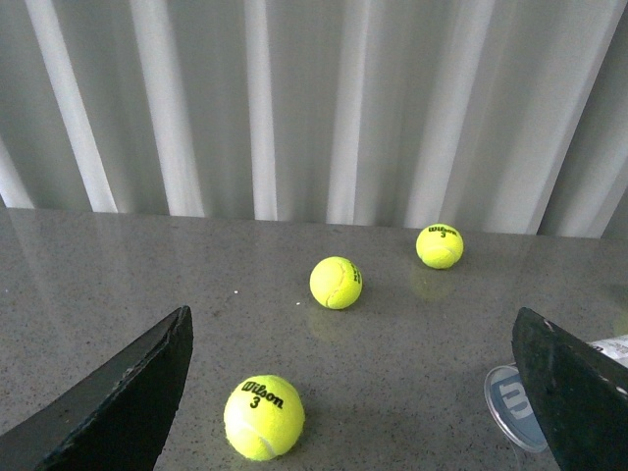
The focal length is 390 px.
Which is further into the scene, point <275, 193> or point <459, 358>?
[A] point <275, 193>
[B] point <459, 358>
A
what depth is point <320, 166> at
[A] 43.2 centimetres
[B] 68.2 centimetres
B
How much distance separates the camera from point <581, 95>?
[A] 119.5 centimetres
[B] 57.8 centimetres
[C] 28.0 centimetres
B
Can you tell how far point <183, 215> is from the camera?
[A] 36.9 centimetres
[B] 26.2 centimetres
[C] 72.9 centimetres
[D] 51.8 centimetres
C
What is the distance between the camera and point <120, 38>?
[A] 409.9 centimetres
[B] 214.4 centimetres
[C] 58.6 centimetres
[D] 112.1 centimetres
C
What is the distance between the camera and point <178, 25>?
[A] 181.8 centimetres
[B] 100.1 centimetres
[C] 55.1 centimetres
C
